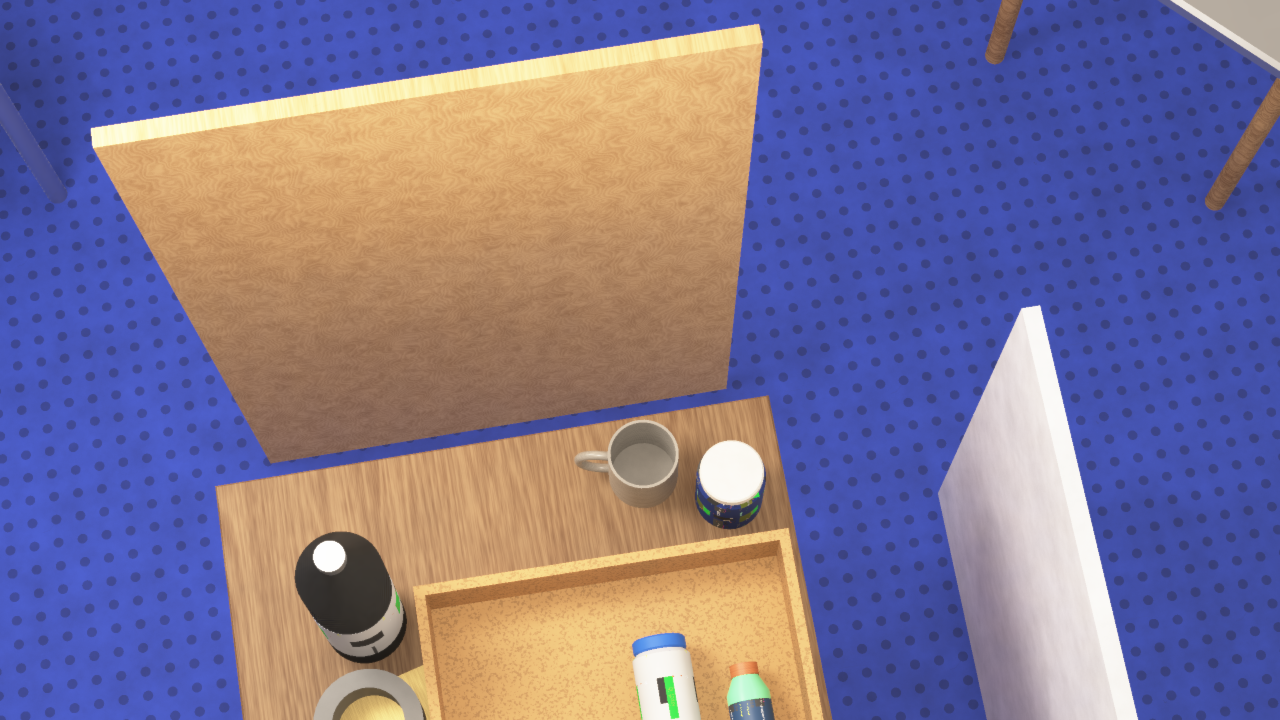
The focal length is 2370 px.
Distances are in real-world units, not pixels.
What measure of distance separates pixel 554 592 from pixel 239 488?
366 millimetres

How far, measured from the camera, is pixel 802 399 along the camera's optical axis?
3293 millimetres

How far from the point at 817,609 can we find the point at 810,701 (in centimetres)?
75.5

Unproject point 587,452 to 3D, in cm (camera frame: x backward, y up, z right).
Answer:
(-253.6, -9.9, -5.6)

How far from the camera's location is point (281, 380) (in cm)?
294.3

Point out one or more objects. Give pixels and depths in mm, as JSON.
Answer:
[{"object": "mug", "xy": [638, 463], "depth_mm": 2602}, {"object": "bottle", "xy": [351, 596], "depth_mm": 2300}]

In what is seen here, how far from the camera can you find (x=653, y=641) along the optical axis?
8.144ft

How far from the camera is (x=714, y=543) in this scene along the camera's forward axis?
250.1cm

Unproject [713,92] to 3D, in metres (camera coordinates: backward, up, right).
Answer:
(-2.341, 0.264, 0.073)

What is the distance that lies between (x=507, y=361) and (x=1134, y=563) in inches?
35.66

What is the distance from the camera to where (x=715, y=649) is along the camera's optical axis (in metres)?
2.539

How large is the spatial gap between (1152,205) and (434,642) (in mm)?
1380

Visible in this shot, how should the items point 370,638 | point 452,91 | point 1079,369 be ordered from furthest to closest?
point 1079,369 > point 370,638 > point 452,91

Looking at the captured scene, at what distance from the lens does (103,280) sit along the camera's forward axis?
335.0cm

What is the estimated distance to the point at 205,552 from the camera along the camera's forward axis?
322.8 cm

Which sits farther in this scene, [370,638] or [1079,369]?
[1079,369]

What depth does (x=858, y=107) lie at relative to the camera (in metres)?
3.429

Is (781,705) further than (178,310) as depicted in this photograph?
No
